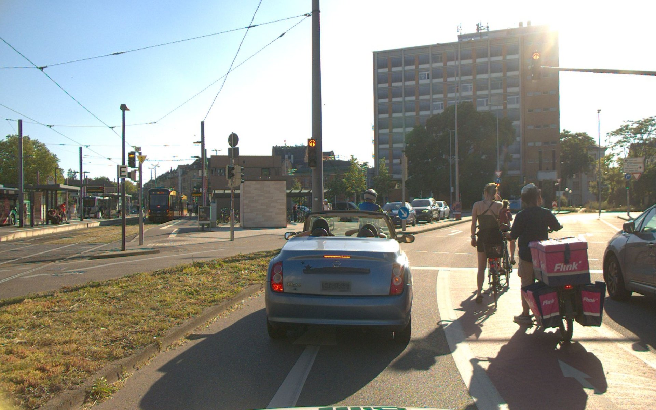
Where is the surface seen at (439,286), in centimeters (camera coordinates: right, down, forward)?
(199, 150, 1031)

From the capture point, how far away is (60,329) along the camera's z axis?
616cm

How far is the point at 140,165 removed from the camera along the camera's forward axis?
21362mm

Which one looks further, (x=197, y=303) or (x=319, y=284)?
(x=197, y=303)

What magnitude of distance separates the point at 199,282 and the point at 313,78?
340 inches

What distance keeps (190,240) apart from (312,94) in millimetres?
10944

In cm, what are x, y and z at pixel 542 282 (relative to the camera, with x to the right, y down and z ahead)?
(257, 94, 677)

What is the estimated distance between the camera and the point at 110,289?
846cm

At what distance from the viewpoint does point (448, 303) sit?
28.1 ft

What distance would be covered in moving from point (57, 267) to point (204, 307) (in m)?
9.06

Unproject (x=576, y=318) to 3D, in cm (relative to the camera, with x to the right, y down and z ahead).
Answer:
(268, 123, 609)

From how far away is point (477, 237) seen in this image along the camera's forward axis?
29.0ft

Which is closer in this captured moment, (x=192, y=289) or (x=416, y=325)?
(x=416, y=325)

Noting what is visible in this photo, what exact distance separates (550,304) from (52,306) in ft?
20.9

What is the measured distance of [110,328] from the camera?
621cm

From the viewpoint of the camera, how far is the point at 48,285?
10.9 metres

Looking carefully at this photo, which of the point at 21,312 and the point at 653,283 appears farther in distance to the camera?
the point at 653,283

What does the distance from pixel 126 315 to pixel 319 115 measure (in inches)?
418

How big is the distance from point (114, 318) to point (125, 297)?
142cm

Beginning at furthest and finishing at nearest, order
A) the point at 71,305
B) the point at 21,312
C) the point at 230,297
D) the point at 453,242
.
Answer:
the point at 453,242
the point at 230,297
the point at 71,305
the point at 21,312

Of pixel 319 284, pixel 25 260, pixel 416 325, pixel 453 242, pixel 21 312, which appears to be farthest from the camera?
pixel 453 242

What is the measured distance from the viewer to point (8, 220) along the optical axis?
133 ft

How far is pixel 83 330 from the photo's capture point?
243 inches
